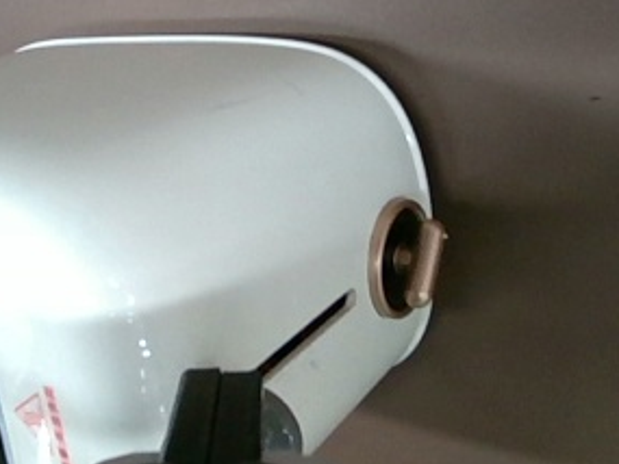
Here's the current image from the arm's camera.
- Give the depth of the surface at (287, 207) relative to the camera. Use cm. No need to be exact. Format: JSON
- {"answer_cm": 23}
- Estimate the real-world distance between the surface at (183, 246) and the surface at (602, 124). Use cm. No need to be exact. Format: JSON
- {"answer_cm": 14}
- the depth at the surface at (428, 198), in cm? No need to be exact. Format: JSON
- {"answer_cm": 30}
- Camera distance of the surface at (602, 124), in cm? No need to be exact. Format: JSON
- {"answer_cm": 27}
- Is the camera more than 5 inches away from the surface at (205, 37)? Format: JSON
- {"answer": true}
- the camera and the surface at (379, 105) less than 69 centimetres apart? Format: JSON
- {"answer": true}
